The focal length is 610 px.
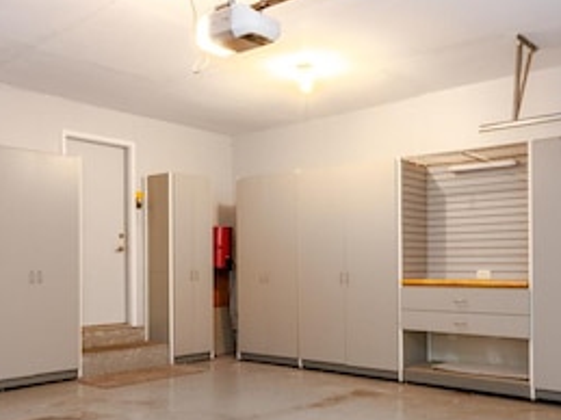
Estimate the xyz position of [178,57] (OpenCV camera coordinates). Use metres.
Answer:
(-0.84, -1.23, 5.13)

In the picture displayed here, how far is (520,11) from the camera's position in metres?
4.29

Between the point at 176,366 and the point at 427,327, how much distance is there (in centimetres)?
270

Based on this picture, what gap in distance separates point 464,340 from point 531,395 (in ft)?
3.39

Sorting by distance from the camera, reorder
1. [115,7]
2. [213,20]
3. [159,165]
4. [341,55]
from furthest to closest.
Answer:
1. [159,165]
2. [341,55]
3. [115,7]
4. [213,20]

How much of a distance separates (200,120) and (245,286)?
202 centimetres

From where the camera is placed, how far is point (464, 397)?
16.8ft

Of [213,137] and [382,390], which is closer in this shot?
[382,390]

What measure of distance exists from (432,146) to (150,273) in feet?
11.0

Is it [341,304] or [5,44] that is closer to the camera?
[5,44]

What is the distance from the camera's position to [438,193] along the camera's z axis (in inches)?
244

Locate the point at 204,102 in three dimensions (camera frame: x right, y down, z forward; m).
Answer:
(-0.80, -1.09, 6.49)

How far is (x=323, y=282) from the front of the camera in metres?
6.31

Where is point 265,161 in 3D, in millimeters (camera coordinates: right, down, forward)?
(-201, -582, 7766)

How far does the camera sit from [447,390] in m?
5.36

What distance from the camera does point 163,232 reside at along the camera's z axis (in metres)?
6.76

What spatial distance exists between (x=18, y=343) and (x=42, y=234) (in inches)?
38.9

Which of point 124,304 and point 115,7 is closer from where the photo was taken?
point 115,7

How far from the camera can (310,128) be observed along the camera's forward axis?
734 cm

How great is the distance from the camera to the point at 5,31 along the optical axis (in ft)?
15.0

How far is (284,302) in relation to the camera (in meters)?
6.62

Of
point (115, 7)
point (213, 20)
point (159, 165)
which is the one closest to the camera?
point (213, 20)

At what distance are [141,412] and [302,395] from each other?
4.60ft
